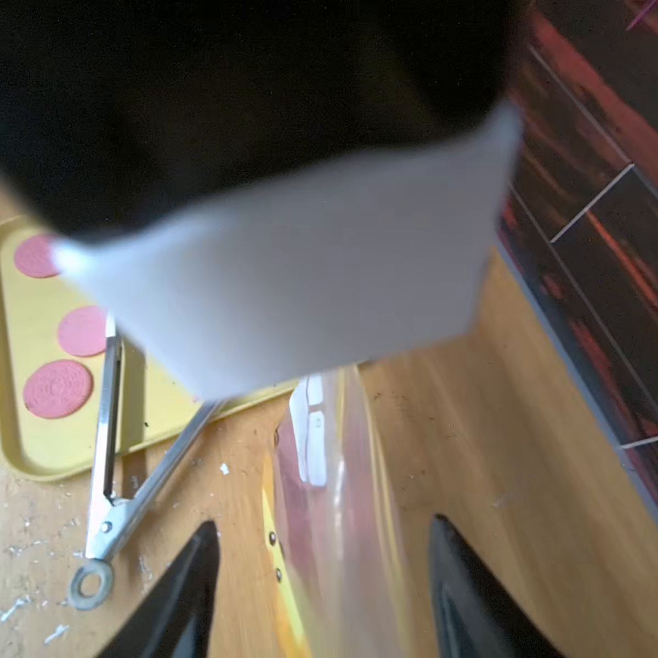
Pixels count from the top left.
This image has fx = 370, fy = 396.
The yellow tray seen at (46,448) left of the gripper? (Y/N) Y
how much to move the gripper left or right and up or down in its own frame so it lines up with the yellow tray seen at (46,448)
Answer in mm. left by 189; down by 99
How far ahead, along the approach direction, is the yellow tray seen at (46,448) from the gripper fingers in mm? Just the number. 131
